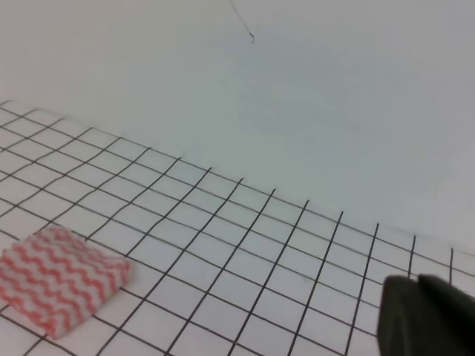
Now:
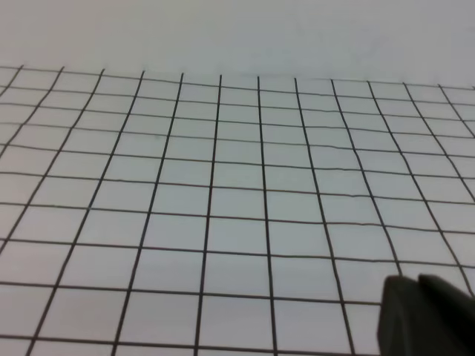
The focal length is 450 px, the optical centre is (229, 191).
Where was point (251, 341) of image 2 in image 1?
out of view
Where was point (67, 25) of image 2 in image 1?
[251, 153]
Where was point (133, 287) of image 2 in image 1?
out of view
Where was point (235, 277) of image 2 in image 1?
out of view
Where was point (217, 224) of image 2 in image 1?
out of view
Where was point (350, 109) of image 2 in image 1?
out of view
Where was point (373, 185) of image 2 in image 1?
out of view
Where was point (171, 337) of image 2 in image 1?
out of view
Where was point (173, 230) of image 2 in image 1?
out of view
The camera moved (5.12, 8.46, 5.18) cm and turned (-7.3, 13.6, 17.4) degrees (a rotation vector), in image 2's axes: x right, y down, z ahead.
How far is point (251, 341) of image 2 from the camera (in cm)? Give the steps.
Match in image 1: out of view, so can't triangulate
Depth by eye ≈ 30.5 cm
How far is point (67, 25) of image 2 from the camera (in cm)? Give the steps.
Match in image 1: (251, 153)
Lens distortion: small
Corrected for the turn = (251, 153) rotated by (7.3, -13.6, -17.4) degrees = (122, 105)
Shift in y = 105 − 25 = 80 px
Pixels from centre = 105 − 191 = -86 px
Depth = (focal length × move down − pixels from centre × move ahead) ÷ shift = (450 × 8.46 − (-86) × 5.18) ÷ 80 = (3807 − (-445.48)) ÷ 80 = 4252.48 ÷ 80 = 53.2 cm
